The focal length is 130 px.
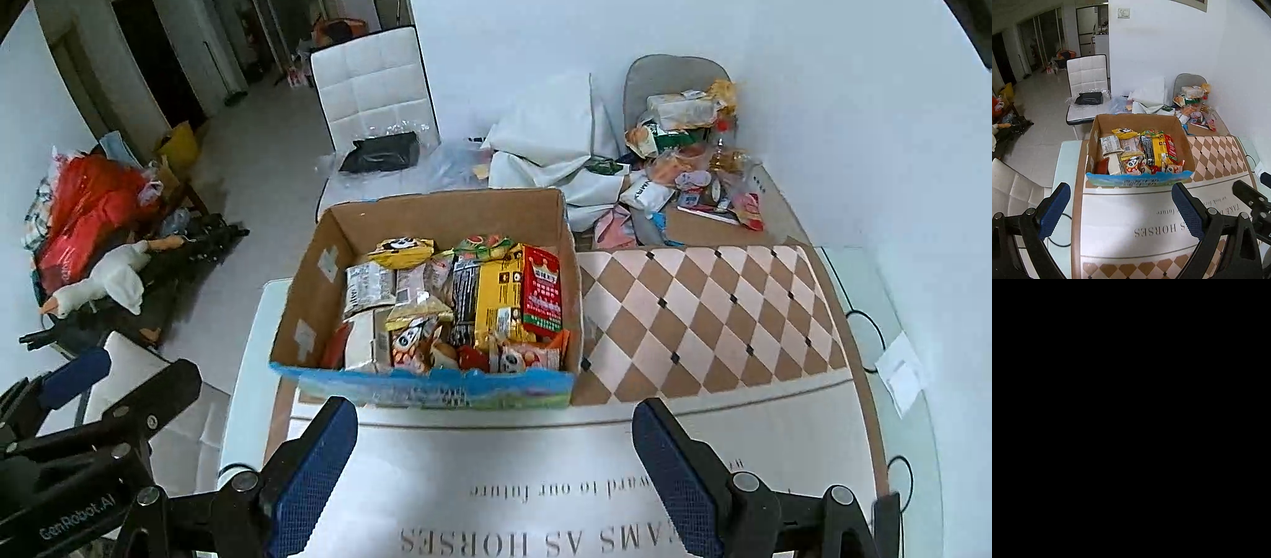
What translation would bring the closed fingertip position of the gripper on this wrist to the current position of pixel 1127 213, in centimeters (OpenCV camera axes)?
(0.2, 19.8, 25.5)

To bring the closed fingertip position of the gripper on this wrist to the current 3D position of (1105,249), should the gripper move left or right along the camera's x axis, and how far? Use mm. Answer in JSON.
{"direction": "left", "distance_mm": 62}

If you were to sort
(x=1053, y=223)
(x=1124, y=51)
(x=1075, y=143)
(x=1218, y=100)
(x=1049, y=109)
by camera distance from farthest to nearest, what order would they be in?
(x=1049, y=109), (x=1218, y=100), (x=1124, y=51), (x=1075, y=143), (x=1053, y=223)

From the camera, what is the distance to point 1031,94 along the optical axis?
2.126 m

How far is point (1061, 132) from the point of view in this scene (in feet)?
4.927

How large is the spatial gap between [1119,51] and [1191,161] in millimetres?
967

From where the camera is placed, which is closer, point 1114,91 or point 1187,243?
point 1187,243

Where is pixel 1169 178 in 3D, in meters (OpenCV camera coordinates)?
(0.121, 0.120, 0.388)

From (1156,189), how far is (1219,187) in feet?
0.972

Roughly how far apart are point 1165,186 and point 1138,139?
215 millimetres

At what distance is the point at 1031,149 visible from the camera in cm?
129.7

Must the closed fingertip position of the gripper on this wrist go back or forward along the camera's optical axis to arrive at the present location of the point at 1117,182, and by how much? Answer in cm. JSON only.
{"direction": "forward", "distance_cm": 26.4}

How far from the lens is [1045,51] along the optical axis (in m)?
2.733

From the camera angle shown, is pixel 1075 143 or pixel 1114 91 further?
pixel 1114 91

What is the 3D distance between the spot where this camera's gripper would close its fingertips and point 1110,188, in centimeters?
33.8

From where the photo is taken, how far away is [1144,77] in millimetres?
1094

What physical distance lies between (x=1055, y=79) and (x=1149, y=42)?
262.7 centimetres

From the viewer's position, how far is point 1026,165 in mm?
1156

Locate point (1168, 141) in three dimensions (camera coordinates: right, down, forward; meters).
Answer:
(0.152, 0.007, 0.530)

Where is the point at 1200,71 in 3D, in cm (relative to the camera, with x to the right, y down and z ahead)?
(67.1, -65.6, 103.2)

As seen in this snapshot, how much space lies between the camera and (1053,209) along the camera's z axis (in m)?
0.070

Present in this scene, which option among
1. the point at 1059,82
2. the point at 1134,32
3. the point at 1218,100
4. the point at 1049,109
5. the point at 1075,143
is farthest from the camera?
the point at 1059,82

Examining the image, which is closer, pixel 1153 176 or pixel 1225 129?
pixel 1153 176

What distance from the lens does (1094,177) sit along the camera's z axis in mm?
350

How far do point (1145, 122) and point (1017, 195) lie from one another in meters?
0.699

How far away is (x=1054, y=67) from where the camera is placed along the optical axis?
8.750 feet

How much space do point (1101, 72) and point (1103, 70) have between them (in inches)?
1.01
